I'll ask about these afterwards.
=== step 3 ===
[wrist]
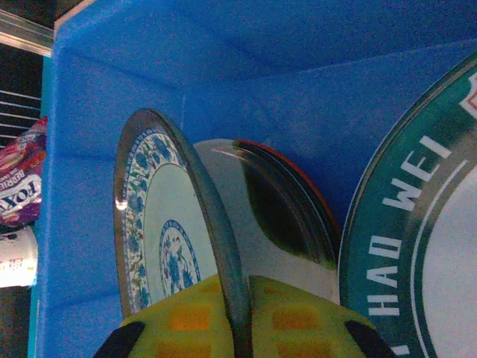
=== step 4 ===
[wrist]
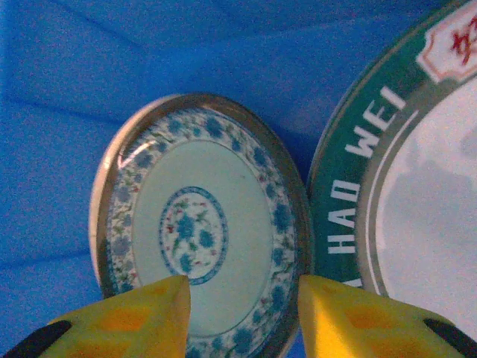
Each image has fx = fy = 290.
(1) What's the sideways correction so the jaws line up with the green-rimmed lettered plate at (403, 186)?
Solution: right 6.7 centimetres
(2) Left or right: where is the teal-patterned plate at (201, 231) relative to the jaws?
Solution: left
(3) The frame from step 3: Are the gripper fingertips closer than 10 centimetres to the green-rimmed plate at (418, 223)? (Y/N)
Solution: Y
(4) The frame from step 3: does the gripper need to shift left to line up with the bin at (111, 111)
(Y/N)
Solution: Y
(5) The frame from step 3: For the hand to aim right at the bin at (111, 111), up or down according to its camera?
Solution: up
